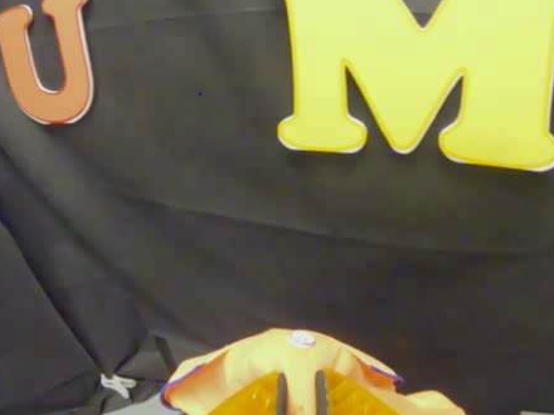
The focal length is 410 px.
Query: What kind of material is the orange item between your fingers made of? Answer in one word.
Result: Fabric
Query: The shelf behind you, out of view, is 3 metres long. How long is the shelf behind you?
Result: 3 metres
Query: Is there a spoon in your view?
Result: No, there isn't.
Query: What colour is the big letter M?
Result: The letter M is yellow.
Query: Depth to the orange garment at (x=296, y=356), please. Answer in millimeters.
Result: 150
